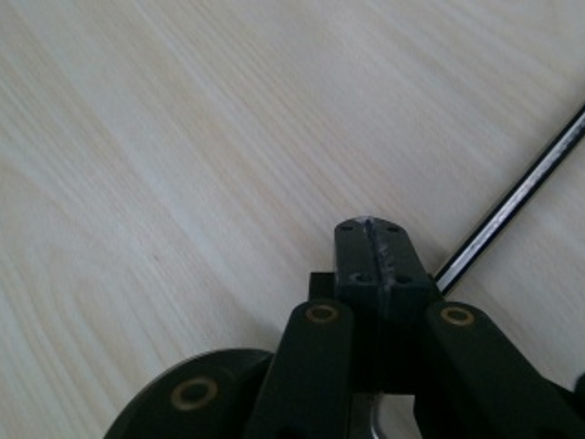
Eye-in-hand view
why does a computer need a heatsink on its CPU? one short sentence It draws heat away from the chip so it doesn't overheat and slow down or shut off.
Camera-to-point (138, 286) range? Approximately 13 centimeters.
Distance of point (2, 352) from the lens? Estimated at 13 centimeters.
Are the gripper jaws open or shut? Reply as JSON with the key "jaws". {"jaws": "shut"}
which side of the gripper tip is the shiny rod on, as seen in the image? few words to the right of it
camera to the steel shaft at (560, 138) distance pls Looks like 11 centimeters.
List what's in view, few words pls black gripper, shiny metal rod, light wood-grain surface
